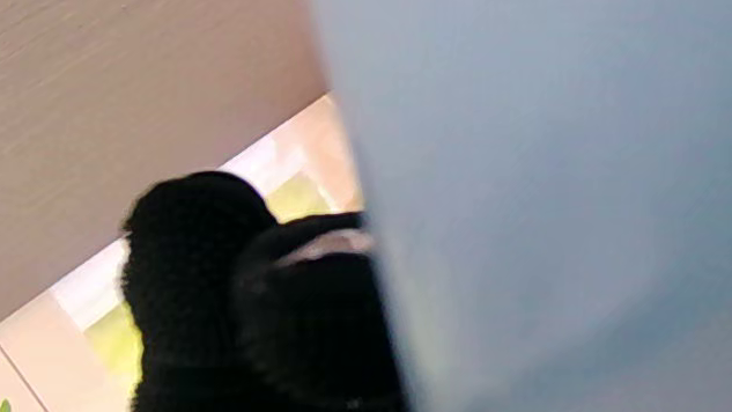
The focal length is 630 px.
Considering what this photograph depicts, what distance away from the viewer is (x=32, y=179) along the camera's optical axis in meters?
0.320

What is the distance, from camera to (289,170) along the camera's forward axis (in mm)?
440

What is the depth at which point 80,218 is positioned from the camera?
1.253 feet

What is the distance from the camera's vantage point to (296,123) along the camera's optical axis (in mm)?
453

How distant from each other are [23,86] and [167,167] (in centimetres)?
14.1

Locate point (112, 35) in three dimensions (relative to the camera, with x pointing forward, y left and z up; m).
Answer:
(0.269, 0.096, 0.066)

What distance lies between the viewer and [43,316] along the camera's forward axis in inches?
17.00

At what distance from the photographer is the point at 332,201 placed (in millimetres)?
426

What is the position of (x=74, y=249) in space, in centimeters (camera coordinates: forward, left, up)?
(41.2, 16.8, -2.6)

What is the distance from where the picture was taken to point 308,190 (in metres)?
0.432

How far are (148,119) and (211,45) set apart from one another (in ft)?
0.174

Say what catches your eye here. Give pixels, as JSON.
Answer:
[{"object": "label roll", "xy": [717, 157]}]

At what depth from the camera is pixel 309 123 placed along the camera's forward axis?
0.451 meters
